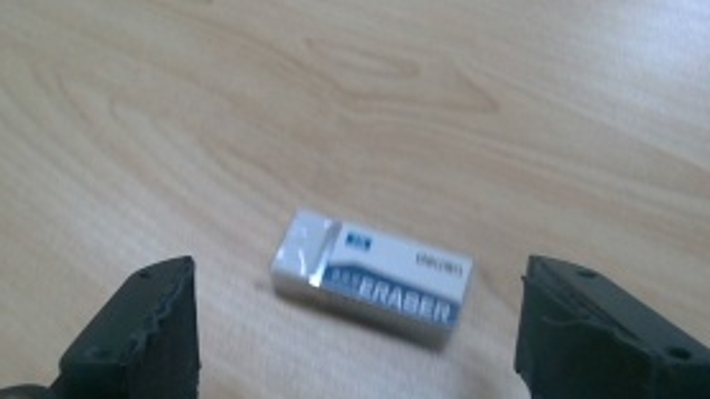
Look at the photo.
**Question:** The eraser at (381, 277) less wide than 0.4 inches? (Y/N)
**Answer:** N

